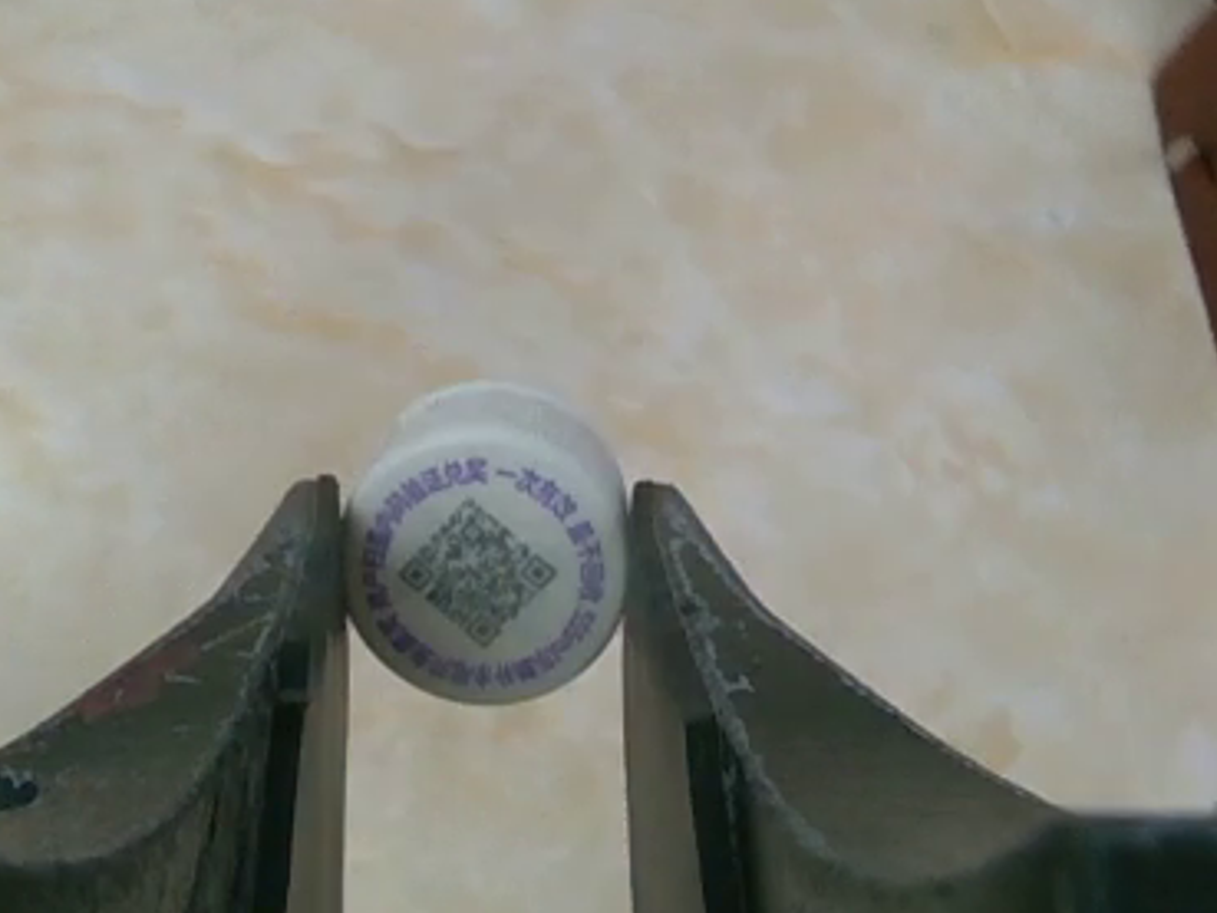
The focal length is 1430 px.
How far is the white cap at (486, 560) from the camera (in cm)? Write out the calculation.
True size ≈ 3.1 cm
Edge pixels: (486, 383), (486, 703)
Apparent size = 703 - 383 = 320 px
Depth = focal length × true size / apparent size = 1430 × 3.1 / 320 = 13.9 cm
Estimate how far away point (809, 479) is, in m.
0.369
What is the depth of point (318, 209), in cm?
39.5
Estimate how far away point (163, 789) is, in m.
0.072
